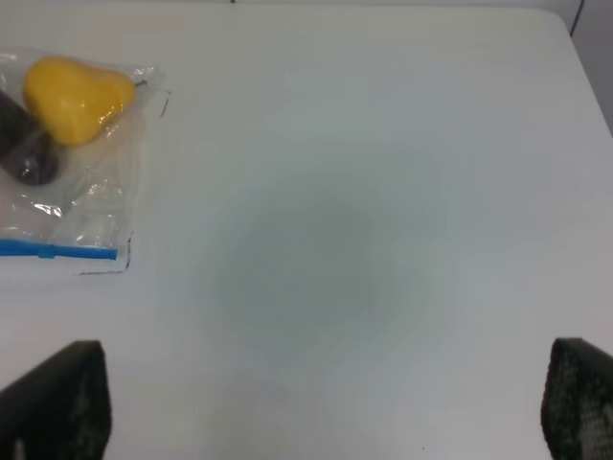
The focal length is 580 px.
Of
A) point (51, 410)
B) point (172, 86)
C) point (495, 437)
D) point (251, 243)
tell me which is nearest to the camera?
point (51, 410)

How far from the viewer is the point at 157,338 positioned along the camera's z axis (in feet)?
1.39

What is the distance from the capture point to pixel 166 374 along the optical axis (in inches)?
15.97

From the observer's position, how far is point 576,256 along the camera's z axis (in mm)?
457

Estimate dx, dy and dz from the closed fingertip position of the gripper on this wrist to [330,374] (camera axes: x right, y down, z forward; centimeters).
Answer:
(1.3, 6.6, 28.0)

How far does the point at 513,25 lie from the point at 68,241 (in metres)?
0.54

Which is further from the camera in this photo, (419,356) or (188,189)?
(188,189)

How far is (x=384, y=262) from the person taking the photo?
46.1cm

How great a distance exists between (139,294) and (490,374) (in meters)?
0.27

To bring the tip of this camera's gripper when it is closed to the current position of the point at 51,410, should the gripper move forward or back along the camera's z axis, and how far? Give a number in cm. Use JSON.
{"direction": "back", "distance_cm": 2.4}

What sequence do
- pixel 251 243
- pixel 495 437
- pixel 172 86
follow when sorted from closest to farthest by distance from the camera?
pixel 495 437 → pixel 251 243 → pixel 172 86

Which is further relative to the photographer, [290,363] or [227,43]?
[227,43]

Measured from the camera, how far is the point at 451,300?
0.43 meters

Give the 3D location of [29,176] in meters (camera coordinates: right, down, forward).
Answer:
(-0.235, -0.049, 0.498)

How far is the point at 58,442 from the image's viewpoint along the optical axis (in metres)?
0.10

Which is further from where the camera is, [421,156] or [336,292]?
[421,156]

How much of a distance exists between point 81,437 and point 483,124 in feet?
1.72

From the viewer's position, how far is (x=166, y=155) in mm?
549

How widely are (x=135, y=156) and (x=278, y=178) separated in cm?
13.8

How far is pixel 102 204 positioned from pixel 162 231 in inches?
2.62

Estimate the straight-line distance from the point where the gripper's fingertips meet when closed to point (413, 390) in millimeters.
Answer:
289

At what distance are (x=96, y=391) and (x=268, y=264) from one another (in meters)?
0.35

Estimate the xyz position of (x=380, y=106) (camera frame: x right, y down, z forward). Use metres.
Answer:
(0.077, -0.129, 0.586)

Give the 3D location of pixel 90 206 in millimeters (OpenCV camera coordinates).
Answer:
(-189, -24, 514)

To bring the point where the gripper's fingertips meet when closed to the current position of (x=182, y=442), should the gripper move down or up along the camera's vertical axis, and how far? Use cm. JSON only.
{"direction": "down", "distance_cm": 10.3}

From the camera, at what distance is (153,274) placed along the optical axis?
46.4cm

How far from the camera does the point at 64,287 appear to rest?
45.9 cm
